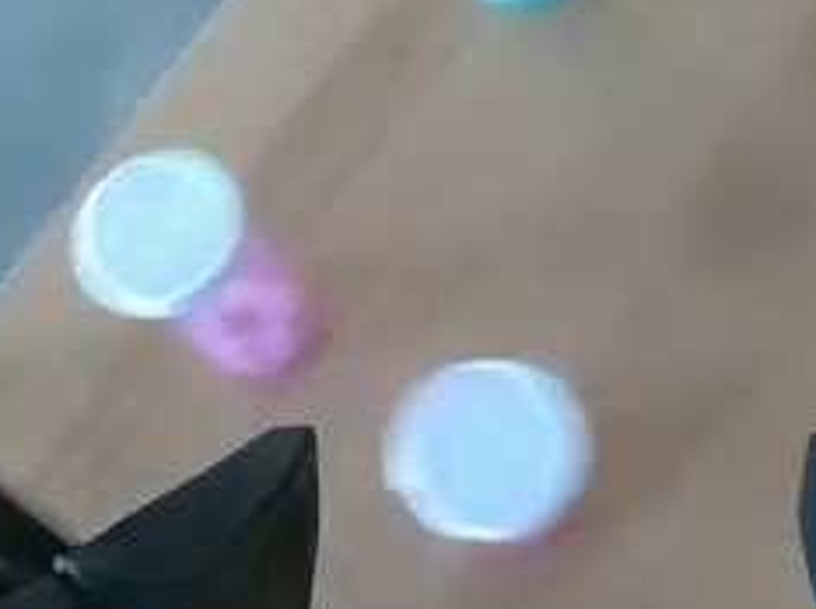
> To slide the pink bottle at pixel (x=173, y=260) until it touches the white cap at pixel (x=485, y=456), which way, left or right, must the pink bottle at pixel (x=173, y=260) be pushed as seen in the image?
right
> For the pink bottle at pixel (x=173, y=260) to come early in a sideways sweep across the picture, which side should the sweep start on, left or right?
left
